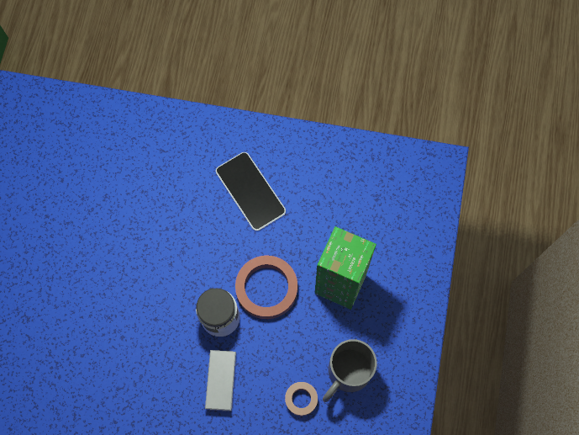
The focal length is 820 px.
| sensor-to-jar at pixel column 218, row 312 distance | 4 ft |
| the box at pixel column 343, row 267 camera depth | 4 ft |
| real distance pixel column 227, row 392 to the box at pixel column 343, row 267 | 1 ft |
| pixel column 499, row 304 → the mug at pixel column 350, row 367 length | 3 ft |
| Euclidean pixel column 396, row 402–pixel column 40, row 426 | 2 ft |
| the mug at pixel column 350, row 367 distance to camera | 5 ft |
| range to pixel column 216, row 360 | 4 ft |
